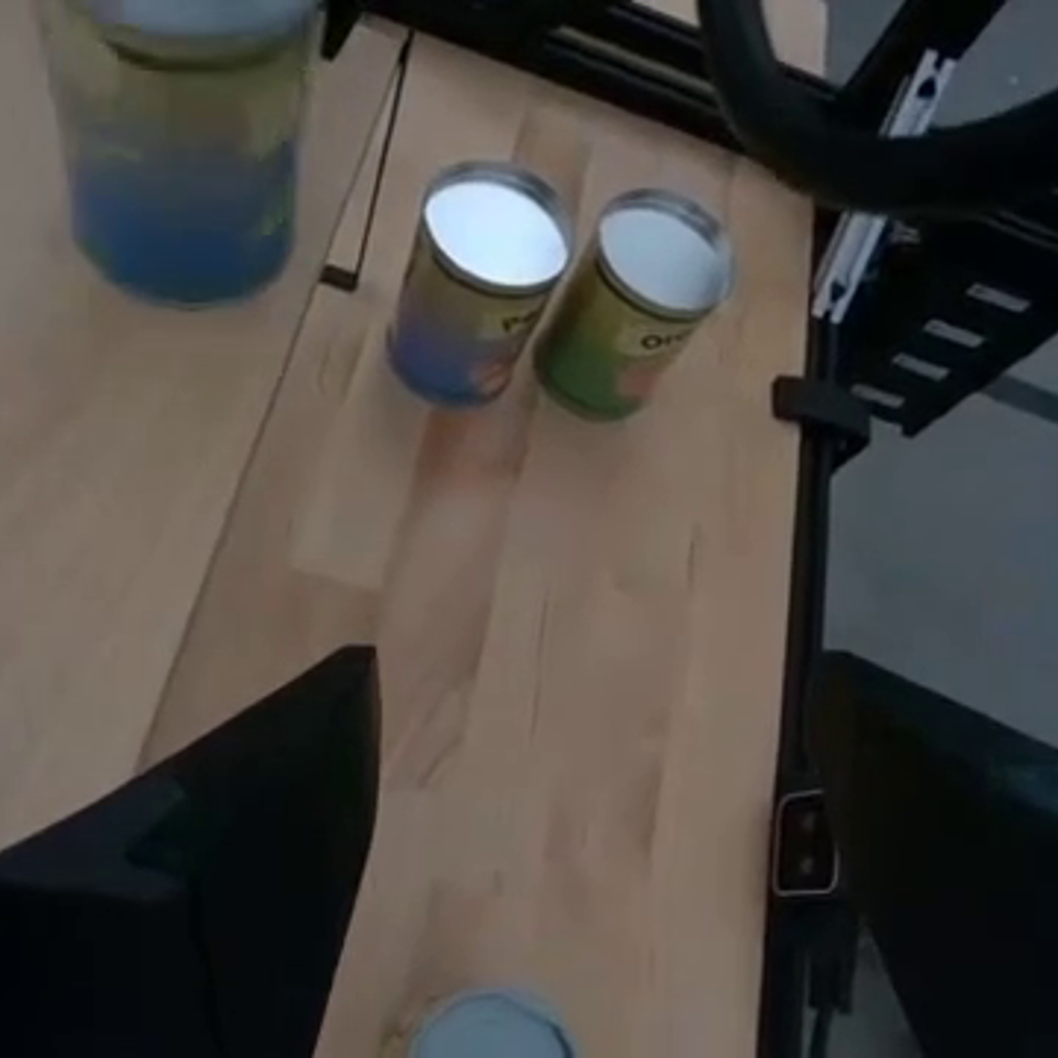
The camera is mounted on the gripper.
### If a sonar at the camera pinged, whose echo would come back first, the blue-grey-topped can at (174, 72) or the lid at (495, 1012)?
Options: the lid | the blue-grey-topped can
the blue-grey-topped can

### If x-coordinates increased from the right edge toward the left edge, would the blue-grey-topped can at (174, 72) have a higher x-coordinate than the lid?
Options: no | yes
yes

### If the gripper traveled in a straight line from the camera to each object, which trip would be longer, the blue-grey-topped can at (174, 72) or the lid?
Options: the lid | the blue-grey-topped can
the lid

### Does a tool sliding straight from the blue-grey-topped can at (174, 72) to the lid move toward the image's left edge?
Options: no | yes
no

